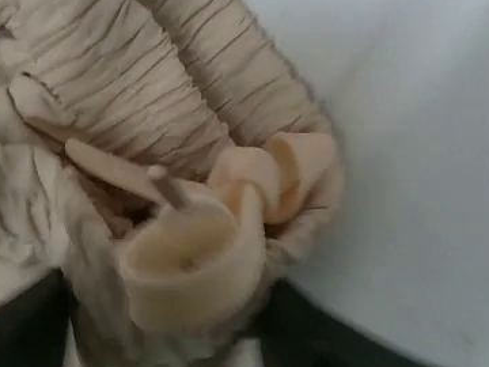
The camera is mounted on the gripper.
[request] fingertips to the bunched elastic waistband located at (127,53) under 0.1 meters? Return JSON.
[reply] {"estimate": true}
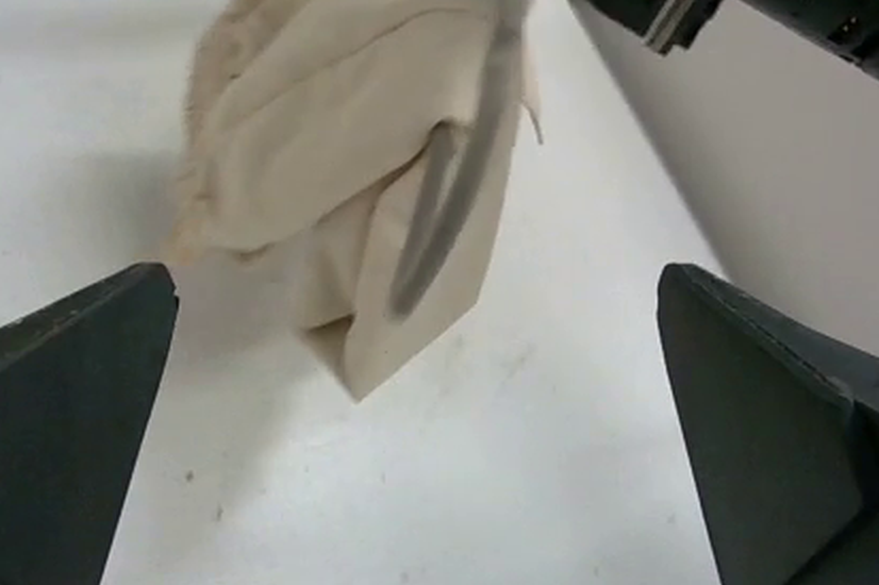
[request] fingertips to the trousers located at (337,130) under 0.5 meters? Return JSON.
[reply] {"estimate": true}
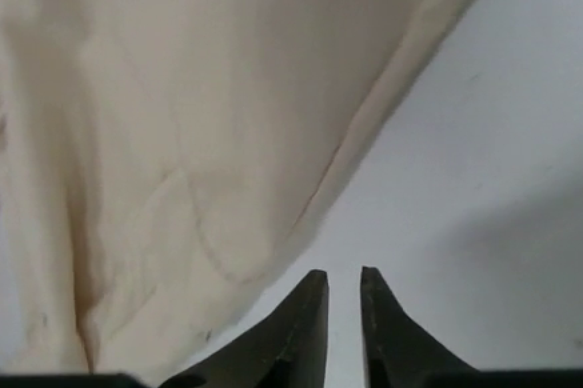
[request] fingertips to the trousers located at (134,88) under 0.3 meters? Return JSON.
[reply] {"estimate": true}
